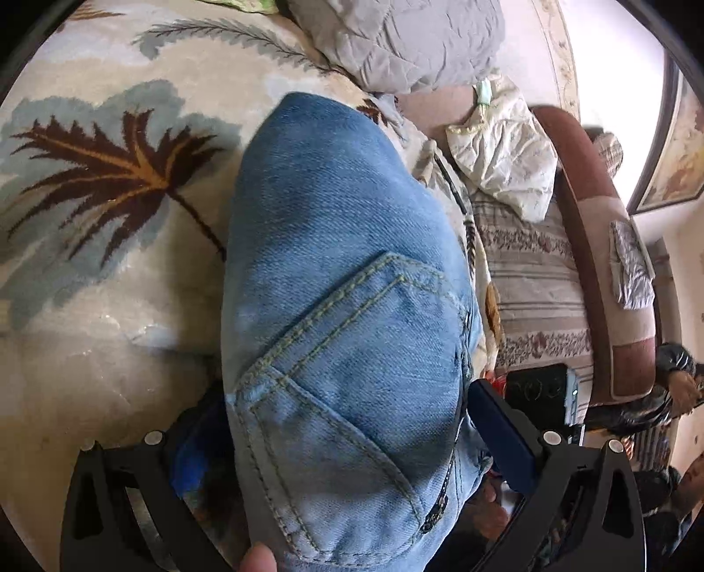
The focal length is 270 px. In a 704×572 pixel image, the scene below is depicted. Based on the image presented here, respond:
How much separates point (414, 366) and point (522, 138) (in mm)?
716

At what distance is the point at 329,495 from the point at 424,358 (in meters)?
0.052

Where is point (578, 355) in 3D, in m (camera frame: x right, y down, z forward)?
(0.559, 0.130, 0.478)

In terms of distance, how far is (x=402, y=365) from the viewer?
3.07 inches

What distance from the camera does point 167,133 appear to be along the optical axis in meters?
0.094

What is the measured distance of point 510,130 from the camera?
477 millimetres

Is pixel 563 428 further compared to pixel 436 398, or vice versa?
pixel 563 428

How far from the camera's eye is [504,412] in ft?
0.257

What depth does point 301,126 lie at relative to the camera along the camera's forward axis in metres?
0.082

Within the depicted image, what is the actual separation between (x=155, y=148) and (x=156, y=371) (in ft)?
0.339

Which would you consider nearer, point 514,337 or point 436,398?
point 436,398

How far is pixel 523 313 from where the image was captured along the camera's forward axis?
1.693 feet

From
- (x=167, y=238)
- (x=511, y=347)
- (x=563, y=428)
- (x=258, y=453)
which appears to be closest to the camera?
(x=258, y=453)

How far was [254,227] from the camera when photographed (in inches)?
3.13

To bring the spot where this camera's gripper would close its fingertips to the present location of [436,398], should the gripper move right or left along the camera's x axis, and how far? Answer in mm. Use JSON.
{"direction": "right", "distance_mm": 28}

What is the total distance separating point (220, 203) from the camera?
0.118m

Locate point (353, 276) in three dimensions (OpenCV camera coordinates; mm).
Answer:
(1, -8, 77)

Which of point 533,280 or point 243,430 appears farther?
point 533,280

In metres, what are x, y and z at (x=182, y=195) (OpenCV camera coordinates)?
(-0.079, -0.051, 0.102)

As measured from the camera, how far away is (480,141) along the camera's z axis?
1.605ft

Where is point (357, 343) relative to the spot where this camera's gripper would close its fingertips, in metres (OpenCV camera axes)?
(0.002, -0.023, -0.056)

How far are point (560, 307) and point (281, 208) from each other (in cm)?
69.2

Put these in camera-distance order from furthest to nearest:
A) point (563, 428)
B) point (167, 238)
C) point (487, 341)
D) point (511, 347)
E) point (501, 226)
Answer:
point (501, 226) → point (511, 347) → point (487, 341) → point (563, 428) → point (167, 238)

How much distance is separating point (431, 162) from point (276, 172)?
1.284 ft

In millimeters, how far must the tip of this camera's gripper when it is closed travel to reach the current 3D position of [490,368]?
371

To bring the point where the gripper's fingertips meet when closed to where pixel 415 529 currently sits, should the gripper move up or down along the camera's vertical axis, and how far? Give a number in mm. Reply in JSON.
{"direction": "down", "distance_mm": 44}
